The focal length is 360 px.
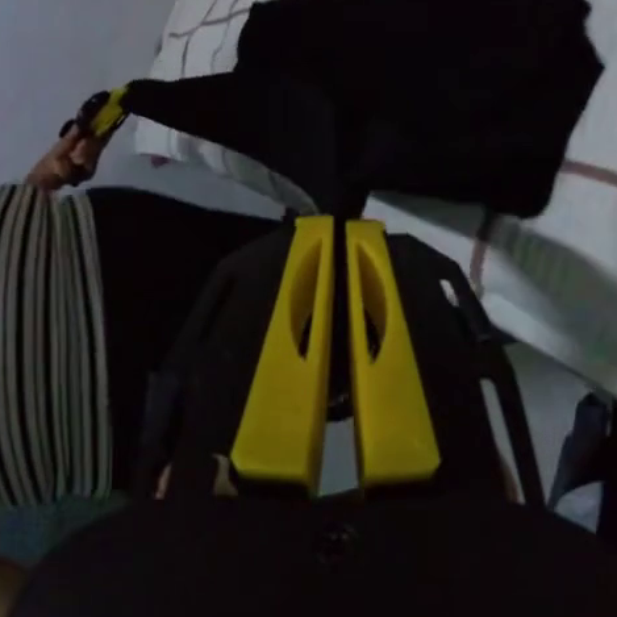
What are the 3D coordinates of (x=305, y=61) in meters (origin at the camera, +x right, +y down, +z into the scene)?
(-0.016, -0.528, 0.674)

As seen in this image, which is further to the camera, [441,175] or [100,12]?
[100,12]

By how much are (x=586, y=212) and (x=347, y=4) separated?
24.44 inches

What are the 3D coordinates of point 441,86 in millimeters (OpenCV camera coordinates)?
(193, -326, 452)

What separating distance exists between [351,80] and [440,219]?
319 millimetres

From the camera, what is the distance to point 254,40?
31.62 inches

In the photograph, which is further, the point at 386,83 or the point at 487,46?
the point at 386,83

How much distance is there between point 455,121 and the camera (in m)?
0.438

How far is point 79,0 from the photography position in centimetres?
104.9

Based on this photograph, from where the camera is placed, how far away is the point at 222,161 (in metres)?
1.041

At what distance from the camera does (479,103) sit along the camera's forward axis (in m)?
0.410

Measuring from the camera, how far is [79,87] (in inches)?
49.17

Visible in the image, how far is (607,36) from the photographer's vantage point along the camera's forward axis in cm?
27.7

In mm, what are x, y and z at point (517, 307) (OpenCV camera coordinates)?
(289, 3, 455)

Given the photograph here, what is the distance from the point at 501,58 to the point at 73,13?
1.727 metres

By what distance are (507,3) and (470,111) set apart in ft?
0.603

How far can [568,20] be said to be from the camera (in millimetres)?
292

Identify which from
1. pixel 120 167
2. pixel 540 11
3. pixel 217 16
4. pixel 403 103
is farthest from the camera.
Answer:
pixel 120 167

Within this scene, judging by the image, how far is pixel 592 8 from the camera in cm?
28.0

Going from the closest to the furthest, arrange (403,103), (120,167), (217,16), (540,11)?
(540,11)
(403,103)
(217,16)
(120,167)

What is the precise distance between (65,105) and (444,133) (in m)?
1.612

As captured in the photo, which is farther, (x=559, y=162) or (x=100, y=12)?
(x=100, y=12)

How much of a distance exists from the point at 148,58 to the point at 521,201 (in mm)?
1770
